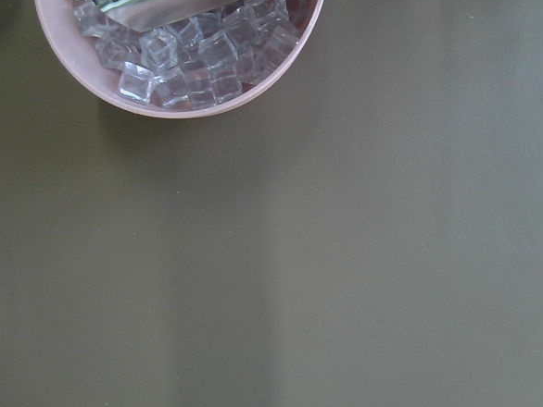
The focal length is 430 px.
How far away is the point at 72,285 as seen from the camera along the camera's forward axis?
386mm

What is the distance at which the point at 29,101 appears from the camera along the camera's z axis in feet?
1.27

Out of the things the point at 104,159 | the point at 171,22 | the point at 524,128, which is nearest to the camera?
the point at 171,22

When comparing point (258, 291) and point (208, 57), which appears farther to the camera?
point (258, 291)

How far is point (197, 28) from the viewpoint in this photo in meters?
0.32

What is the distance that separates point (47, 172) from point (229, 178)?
16.8 centimetres

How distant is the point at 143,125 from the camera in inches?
14.84

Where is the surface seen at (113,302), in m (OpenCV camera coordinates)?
(-0.141, 0.088, 0.383)

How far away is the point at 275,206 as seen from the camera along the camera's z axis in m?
0.37

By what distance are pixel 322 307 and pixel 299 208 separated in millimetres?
86

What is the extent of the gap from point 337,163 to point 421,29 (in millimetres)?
129

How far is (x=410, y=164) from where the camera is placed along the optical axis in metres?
0.35

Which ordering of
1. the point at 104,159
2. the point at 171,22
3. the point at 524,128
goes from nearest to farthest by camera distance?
the point at 171,22 < the point at 524,128 < the point at 104,159

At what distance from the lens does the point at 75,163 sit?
384 mm

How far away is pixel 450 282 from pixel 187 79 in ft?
0.87

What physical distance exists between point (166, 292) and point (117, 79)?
0.602ft

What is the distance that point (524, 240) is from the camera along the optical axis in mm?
346

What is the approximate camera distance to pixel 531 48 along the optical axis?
13.50 inches

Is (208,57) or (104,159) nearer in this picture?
(208,57)

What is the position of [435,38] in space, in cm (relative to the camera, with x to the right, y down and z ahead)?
(13.4, -13.5, 35.0)

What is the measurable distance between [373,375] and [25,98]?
39.3cm

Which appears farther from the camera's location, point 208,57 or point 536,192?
point 536,192

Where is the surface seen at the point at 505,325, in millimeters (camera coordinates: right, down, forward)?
(189, 99, 349)
